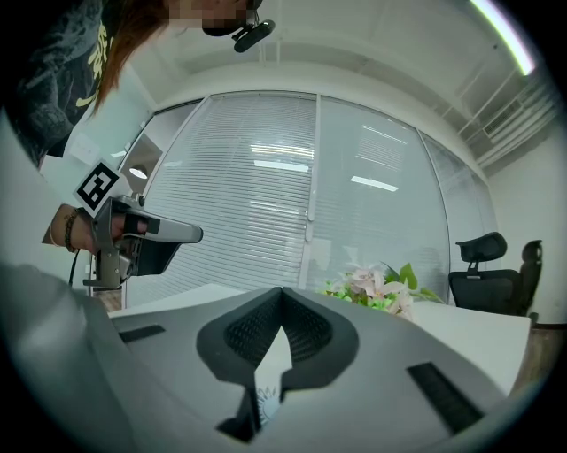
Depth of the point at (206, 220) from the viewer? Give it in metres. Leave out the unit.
0.638
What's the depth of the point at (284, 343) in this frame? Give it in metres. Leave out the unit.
0.219
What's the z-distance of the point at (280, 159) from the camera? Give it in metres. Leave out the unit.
0.727
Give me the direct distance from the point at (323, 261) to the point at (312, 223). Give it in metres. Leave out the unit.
0.182
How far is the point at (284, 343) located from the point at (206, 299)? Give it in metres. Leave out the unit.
0.280
